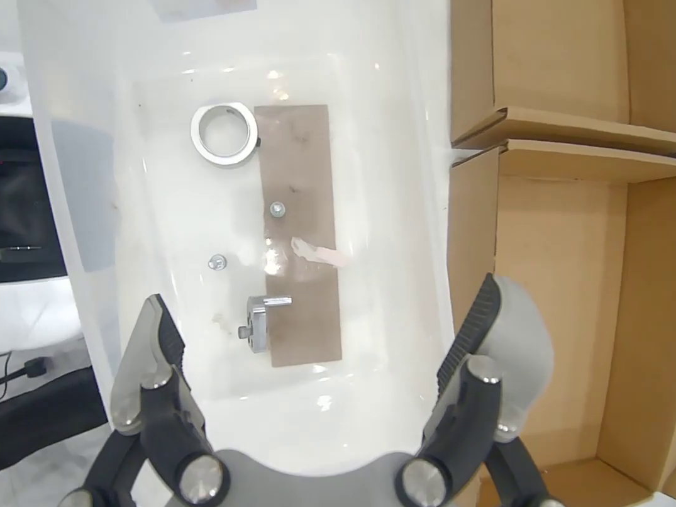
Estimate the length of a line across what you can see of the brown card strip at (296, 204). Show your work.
Actual size ~ 21.6 cm
Edge pixels: (290, 106), (307, 364)
Size in the image = sqrt((307 - 290)**2 + (364 - 106)**2) = 259 px
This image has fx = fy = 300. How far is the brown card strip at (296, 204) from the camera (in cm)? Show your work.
Depth = focal length * actual size / size in the image = 300 * 21.6 / 259 = 25.0 cm
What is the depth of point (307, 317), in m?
0.26
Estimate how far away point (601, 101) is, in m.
0.28
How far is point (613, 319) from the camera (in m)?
0.31
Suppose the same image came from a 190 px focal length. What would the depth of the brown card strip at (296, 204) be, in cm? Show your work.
Depth = focal length * actual size / size in the image = 190 * 21.6 / 259 = 15.8 cm
